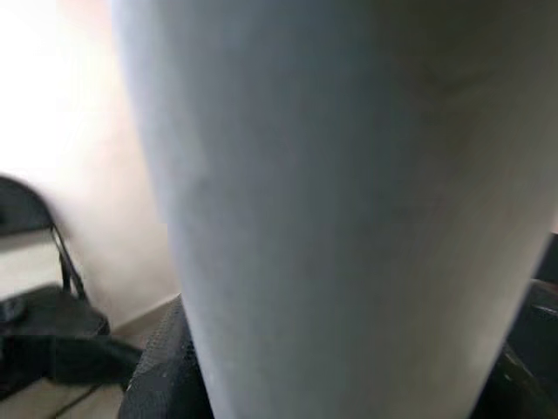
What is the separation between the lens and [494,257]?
49 mm

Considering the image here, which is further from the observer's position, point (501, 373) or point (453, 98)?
point (501, 373)

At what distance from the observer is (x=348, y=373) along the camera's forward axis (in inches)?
2.14

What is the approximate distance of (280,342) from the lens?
54 mm

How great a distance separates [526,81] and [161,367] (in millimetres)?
72

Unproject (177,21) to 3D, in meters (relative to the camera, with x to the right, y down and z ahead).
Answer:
(-0.012, -0.021, 0.040)

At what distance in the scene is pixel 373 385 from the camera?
56 mm

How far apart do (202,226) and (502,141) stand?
4.0 cm

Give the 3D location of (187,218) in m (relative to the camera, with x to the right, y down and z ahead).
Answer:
(-0.014, 0.002, 0.052)

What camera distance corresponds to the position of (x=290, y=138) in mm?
41

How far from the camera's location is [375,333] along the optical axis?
5.1 cm

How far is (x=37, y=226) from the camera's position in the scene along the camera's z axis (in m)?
0.818

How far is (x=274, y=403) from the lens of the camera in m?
0.061

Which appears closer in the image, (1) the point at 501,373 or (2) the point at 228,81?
(2) the point at 228,81

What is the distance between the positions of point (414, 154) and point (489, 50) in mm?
14

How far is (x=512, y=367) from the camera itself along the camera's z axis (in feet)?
0.213

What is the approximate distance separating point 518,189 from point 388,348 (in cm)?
2.8

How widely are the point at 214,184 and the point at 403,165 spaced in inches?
0.94

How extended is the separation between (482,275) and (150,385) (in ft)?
0.193

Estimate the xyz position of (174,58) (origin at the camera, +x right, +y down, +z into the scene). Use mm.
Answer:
(-13, -18, 42)
